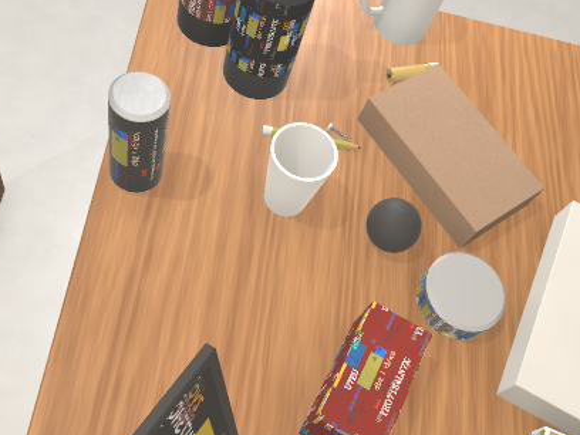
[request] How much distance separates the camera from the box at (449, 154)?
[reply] roughly 0.776 meters
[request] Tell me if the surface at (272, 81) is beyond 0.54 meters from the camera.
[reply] yes
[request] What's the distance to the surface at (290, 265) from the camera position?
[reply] roughly 0.724 meters
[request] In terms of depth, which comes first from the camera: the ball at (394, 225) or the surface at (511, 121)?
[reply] the ball at (394, 225)
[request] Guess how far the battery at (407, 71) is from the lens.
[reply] roughly 0.851 meters
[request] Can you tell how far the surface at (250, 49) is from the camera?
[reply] roughly 0.739 meters
